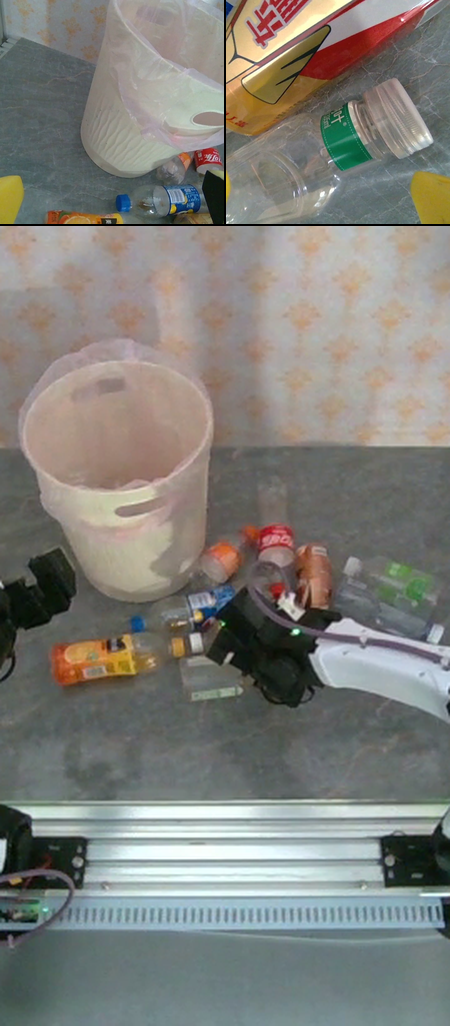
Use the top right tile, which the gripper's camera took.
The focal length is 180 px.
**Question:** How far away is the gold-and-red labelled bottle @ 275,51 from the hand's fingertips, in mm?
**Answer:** about 65 millimeters

